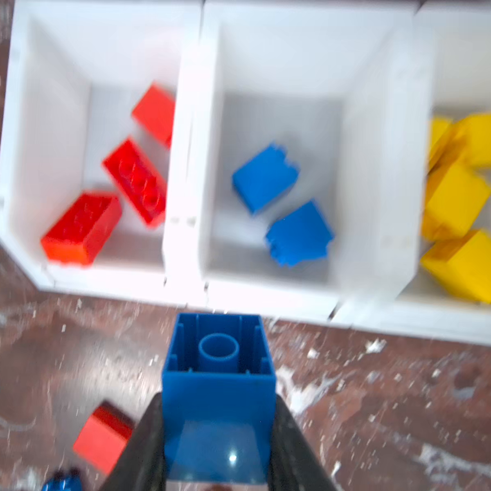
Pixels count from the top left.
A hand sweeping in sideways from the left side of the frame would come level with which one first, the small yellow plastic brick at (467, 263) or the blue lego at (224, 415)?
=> the blue lego
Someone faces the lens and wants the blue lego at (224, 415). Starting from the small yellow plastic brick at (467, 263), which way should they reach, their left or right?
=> right
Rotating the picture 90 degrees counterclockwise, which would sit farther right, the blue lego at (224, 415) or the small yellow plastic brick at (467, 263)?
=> the blue lego
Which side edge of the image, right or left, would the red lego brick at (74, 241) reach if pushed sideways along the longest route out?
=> right
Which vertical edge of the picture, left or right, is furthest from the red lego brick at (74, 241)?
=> right
